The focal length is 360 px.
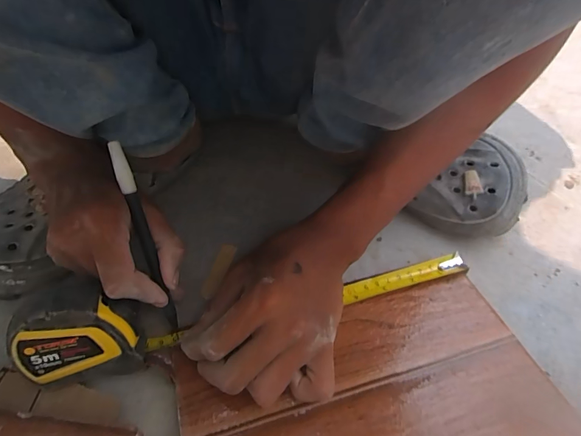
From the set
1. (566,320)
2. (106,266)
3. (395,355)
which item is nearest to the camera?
(106,266)

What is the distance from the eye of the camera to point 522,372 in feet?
0.872

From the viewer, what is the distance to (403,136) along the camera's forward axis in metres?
0.283

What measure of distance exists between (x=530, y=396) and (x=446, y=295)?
0.084m

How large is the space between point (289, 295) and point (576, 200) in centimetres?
36.2

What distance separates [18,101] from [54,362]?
0.169m

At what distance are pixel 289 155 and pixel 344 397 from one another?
0.881 feet

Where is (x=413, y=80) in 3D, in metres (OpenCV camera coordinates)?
(0.059, -0.067, 0.178)

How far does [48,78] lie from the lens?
0.212 metres

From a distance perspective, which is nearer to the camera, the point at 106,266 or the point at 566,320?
the point at 106,266

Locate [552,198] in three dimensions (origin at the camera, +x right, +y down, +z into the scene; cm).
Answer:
(28.5, -2.2, 41.0)

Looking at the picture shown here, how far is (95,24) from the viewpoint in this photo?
0.202m

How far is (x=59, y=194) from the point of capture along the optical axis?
0.249m

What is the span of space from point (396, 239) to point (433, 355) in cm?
11.8

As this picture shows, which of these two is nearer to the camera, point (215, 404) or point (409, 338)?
point (215, 404)

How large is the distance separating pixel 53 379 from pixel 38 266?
0.098 metres

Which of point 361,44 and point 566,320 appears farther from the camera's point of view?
point 566,320

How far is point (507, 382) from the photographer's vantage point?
10.25 inches

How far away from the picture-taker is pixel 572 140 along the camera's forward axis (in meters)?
0.478

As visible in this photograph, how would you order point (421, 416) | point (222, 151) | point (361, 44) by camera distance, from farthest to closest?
1. point (222, 151)
2. point (421, 416)
3. point (361, 44)

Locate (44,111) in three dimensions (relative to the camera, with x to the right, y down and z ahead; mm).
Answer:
(-159, -69, 222)

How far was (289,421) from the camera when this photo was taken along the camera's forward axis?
239mm

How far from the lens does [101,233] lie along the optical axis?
223 millimetres
